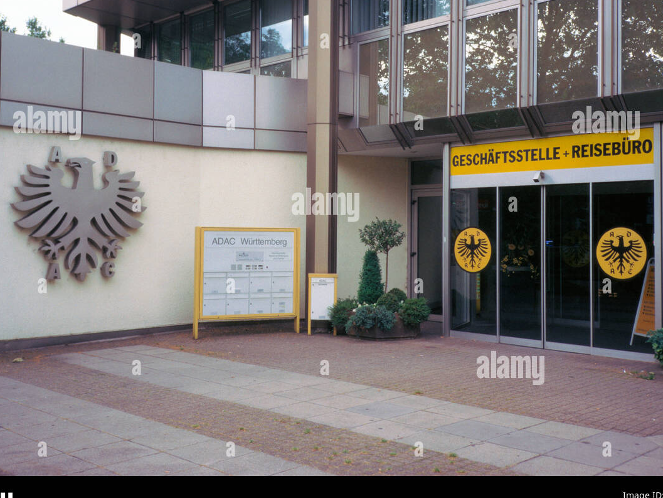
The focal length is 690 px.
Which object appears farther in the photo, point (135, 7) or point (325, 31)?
point (135, 7)

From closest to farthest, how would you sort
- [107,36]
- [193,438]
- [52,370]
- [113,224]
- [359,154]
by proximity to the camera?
[193,438] → [52,370] → [113,224] → [359,154] → [107,36]

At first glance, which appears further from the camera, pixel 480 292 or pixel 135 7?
pixel 135 7

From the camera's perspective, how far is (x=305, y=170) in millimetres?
14885

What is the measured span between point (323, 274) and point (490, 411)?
20.9ft

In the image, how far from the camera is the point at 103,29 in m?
19.0

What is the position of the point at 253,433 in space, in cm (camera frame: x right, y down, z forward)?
(-74, 174, 661)

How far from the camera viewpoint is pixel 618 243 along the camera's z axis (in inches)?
425

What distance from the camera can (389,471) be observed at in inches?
217

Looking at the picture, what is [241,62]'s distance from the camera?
16561mm

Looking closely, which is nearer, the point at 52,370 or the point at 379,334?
the point at 52,370

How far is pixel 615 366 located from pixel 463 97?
5329mm

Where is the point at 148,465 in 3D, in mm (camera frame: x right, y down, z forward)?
(-1477, 1739, 5628)

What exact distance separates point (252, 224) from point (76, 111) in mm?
4160

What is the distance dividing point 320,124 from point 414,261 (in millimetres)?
4042

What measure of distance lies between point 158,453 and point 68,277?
680 centimetres

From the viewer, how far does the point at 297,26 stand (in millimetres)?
15576

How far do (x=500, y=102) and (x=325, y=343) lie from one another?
5244mm

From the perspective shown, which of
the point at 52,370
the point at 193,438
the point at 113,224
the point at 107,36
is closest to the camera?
the point at 193,438

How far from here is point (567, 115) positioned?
11.2 meters

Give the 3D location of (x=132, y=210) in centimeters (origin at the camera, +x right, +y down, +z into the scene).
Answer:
(-364, -70, 1265)

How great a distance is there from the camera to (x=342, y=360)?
10.7m

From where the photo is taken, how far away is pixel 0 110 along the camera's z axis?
10.9 m
